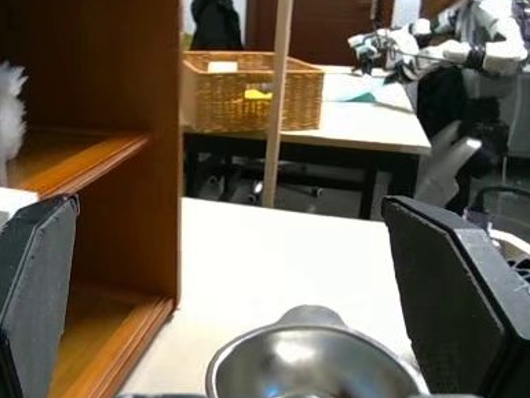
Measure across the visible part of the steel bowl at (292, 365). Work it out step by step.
Physical size ≈ 13.1 cm
Edge pixels: (209, 365), (408, 365)
Size in the image = 408 − 209 = 199 px
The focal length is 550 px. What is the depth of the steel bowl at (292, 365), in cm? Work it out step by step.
Distance = focal length × physical size ÷ size in the image = 550 × 13.1 ÷ 199 = 36.2 cm
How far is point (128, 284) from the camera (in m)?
0.515
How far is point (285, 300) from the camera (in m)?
0.513
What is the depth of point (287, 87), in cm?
106.1
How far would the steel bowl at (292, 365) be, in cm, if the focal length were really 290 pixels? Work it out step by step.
Distance = focal length × physical size ÷ size in the image = 290 × 13.1 ÷ 199 = 19.1 cm
